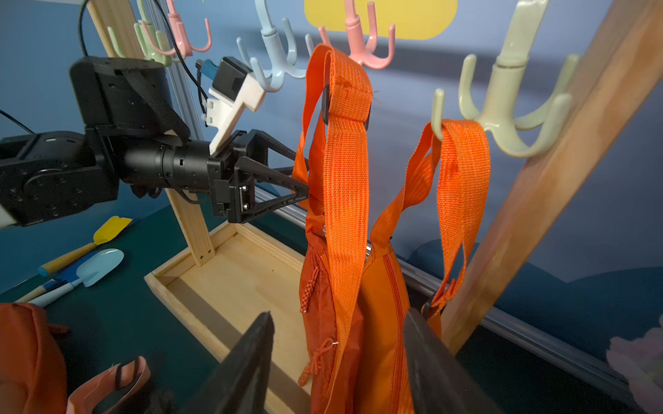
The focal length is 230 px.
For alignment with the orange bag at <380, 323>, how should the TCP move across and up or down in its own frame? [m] Right by 0.076 metres, then down by 0.261 metres.
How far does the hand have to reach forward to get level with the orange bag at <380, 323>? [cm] Approximately 19.7 centimetres.
